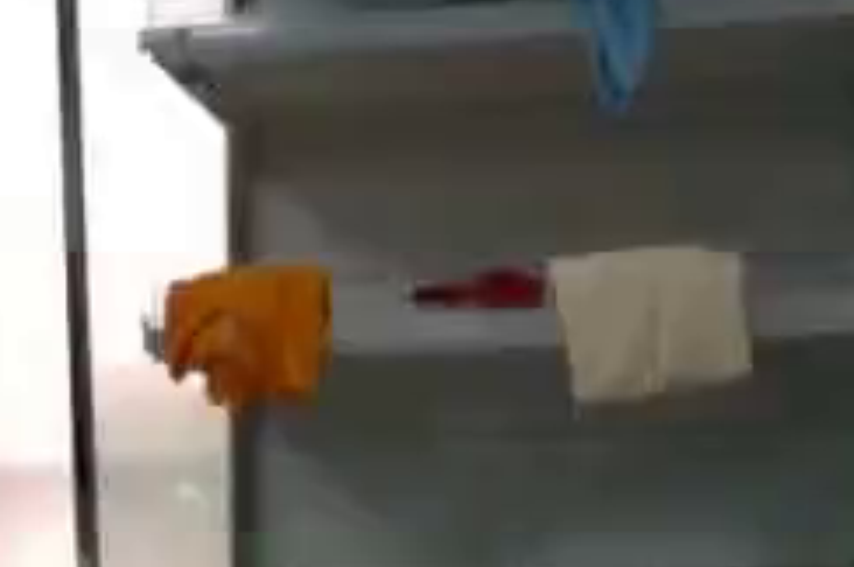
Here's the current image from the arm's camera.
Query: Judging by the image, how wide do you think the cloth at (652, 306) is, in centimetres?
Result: Approximately 19.0 centimetres
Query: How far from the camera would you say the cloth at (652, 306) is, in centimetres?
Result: Approximately 122.5 centimetres
